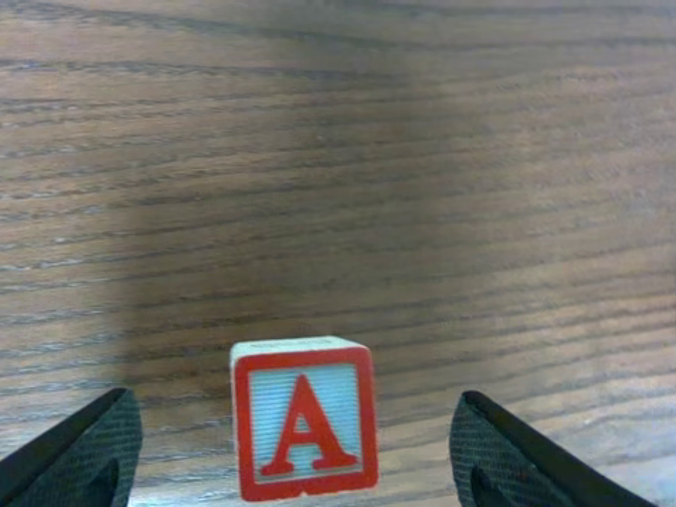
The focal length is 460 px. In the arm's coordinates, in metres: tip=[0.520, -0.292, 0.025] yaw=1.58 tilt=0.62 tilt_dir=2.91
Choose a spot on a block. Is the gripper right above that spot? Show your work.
Block: at (303, 378)
Spot straight below the gripper: (287, 415)
Error right in the picture ≈ 0.002 m
Error up in the picture ≈ 0.008 m
Picture right, in the arm's axes = (cos(yaw), sin(yaw)) = (cos(1.58), sin(1.58)) = (-0.009, 1.000)
Picture up, in the arm's axes = (-sin(yaw), cos(yaw)) = (-1.000, -0.009)
Move = error right × picture right + error up × picture up = 0.002 × (-0.009, 1.000) + 0.008 × (-1.000, -0.009) = (-0.008, 0.002) m
New position = tip + move = (0.520, -0.292) + (-0.008, 0.002) = (0.512, -0.290) m
Length of the move = √((-0.008)² + 0.002²) = 0.008 m
Lined up (within 0.02 m)? 0.008 < 0.02, so yes
